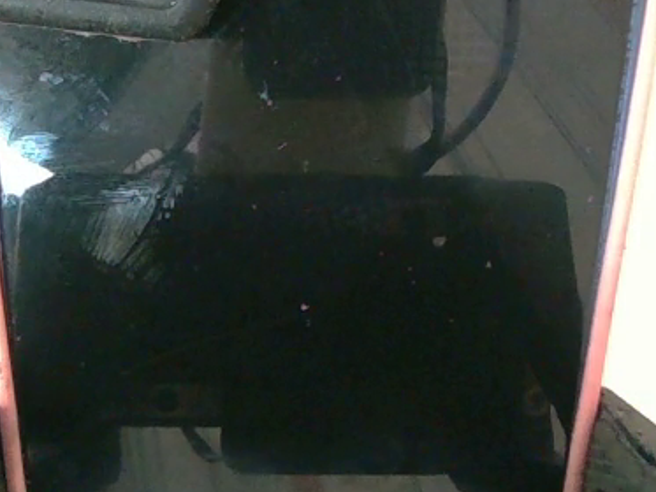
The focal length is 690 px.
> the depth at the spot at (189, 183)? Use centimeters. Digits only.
7.5
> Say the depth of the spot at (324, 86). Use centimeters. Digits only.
7.2
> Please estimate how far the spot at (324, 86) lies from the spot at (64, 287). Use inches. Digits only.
1.5
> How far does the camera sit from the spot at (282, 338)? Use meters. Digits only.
0.081
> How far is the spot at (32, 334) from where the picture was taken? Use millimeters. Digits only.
79
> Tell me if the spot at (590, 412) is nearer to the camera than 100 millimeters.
yep
